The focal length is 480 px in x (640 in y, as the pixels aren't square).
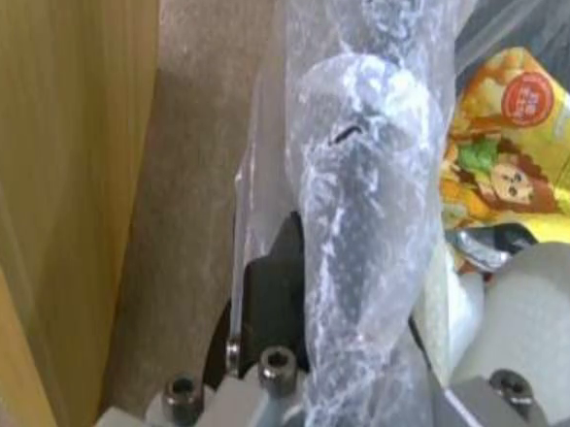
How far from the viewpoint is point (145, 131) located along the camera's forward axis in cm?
48.8

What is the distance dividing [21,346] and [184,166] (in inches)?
12.72

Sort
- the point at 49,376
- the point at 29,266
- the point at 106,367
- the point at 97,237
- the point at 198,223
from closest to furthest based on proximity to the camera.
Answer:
the point at 29,266, the point at 49,376, the point at 97,237, the point at 106,367, the point at 198,223

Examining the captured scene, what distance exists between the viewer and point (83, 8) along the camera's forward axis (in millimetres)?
216

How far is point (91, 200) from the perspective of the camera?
275mm

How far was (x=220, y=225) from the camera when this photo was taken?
474 mm

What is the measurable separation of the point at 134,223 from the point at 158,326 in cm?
8.7

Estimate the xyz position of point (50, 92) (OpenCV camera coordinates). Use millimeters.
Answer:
(-92, -35, 184)

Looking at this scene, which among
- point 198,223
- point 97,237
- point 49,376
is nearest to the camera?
point 49,376

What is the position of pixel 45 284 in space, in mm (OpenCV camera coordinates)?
(-105, 23, 201)

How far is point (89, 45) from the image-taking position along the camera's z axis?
23.4cm

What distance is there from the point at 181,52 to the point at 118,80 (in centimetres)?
27.0

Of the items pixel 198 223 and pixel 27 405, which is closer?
pixel 27 405

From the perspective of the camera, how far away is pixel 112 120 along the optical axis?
0.312m

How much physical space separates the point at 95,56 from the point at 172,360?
0.708 ft

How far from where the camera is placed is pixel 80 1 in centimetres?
21.0

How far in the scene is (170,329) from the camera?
1.346ft

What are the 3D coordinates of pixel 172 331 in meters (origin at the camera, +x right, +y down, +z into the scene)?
(-0.100, 0.078, 0.410)

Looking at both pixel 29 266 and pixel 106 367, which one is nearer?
pixel 29 266

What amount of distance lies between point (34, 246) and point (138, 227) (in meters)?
0.273

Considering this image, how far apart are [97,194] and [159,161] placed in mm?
209

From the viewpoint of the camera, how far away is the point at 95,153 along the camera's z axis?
0.893 feet

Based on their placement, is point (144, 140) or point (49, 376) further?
point (144, 140)
